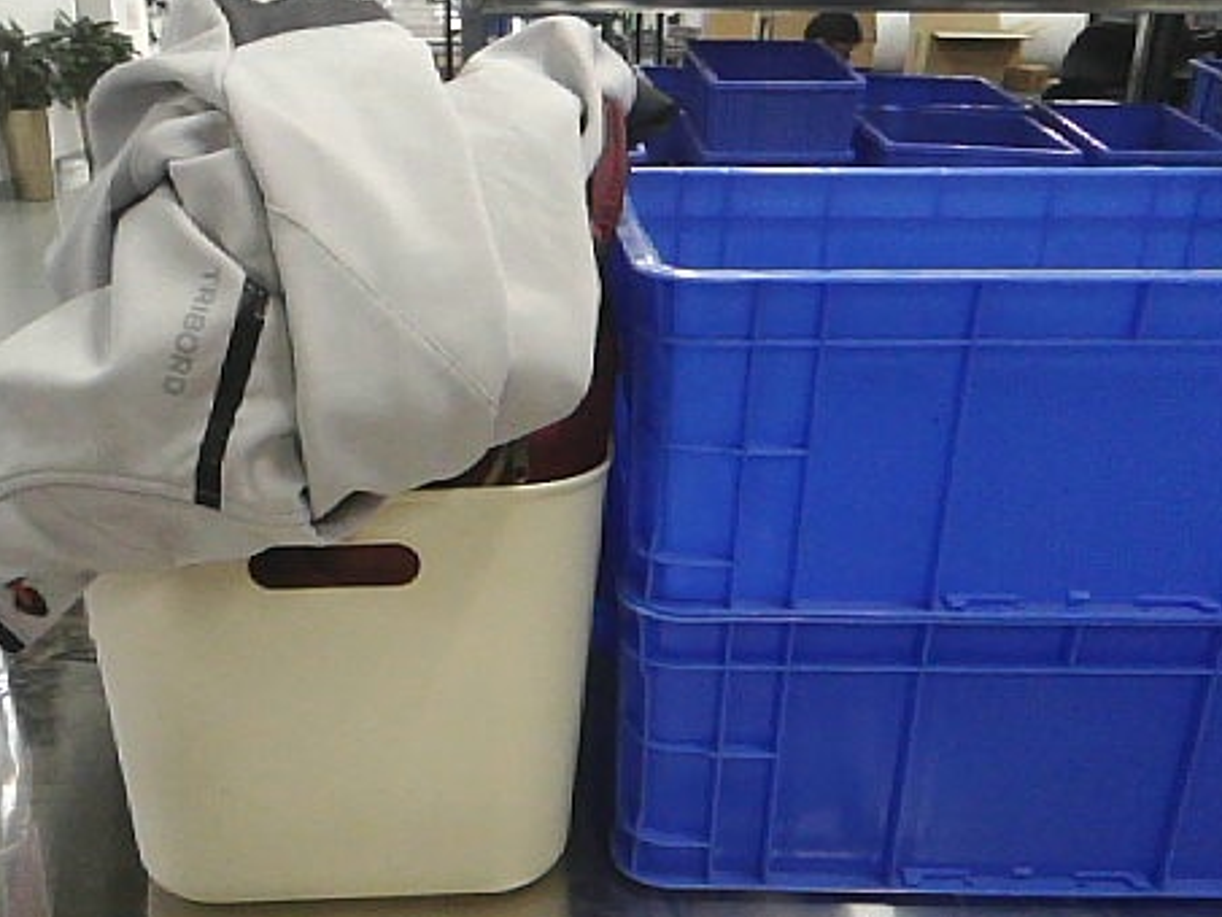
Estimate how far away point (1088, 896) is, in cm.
69.1
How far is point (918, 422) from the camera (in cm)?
59.2
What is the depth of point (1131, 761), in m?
0.665
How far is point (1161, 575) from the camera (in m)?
0.621
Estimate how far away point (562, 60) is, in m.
0.639
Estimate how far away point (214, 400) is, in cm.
47.4
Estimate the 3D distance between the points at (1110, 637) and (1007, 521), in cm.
8.2
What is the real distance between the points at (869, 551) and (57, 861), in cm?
46.4
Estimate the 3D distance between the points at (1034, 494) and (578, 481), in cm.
20.9
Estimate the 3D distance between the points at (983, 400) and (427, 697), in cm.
28.6
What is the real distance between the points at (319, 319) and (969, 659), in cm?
36.1
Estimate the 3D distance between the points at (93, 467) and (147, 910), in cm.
30.1
